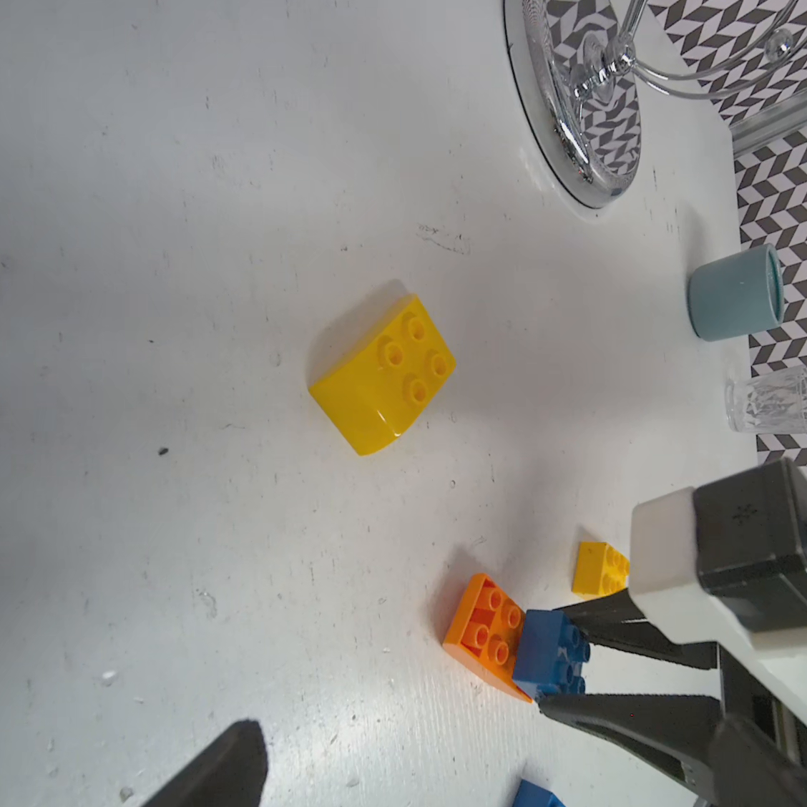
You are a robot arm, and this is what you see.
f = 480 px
Does the extended centerline of the gripper come within 4 centimetres of the small blue brick at pixel (x=554, y=647)? -> No.
Which way, and how far, should the hand shift sideways to be centered on the small yellow square at pixel (x=602, y=566)? -> 8.9 centimetres right, more or less.
How far are the fingers' ends from the orange oblong brick at pixel (x=487, y=624)? -> Around 12.5 centimetres, I'd say.
How much reach is still needed along the approach axis to get level with the small blue brick at pixel (x=554, y=647)? -> Approx. 9.6 centimetres.
how much further forward from the gripper tips to the small yellow square at pixel (x=602, y=566) -> 17.4 centimetres ahead.
